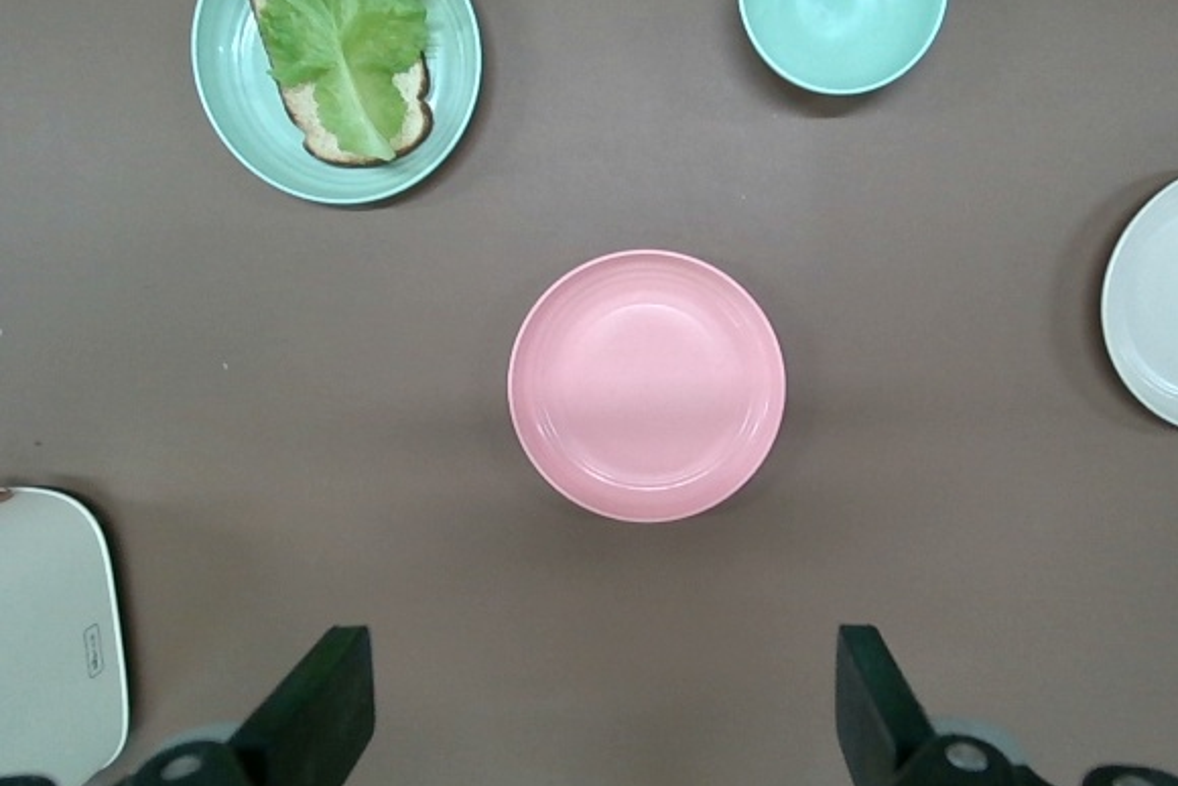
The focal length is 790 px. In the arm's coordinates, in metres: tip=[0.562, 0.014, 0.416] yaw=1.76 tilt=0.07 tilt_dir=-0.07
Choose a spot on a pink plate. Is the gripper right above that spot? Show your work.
Pink plate: pixel (646, 372)
Spot straight below the gripper: (653, 341)
Gap right in the image: about -0.004 m
Gap up in the image: about -0.023 m
Image right, in the arm's axes = (cos(yaw), sin(yaw)) = (cos(1.76), sin(1.76)) = (-0.188, 0.982)
Image up, in the arm's axes = (-sin(yaw), cos(yaw)) = (-0.982, -0.188)
Move = gap right * image right + gap up * image up = -0.004 * (-0.188, 0.982) + (-0.023) * (-0.982, -0.188) = (0.023, 0.000) m
New position = tip + move = (0.562, 0.014) + (0.023, 0.000) = (0.585, 0.014) m
Distance to move = sqrt(0.023^2 + 0.000^2) = 0.023 m
Lined up (within 0.02 m)? 0.023 >= 0.02, so no
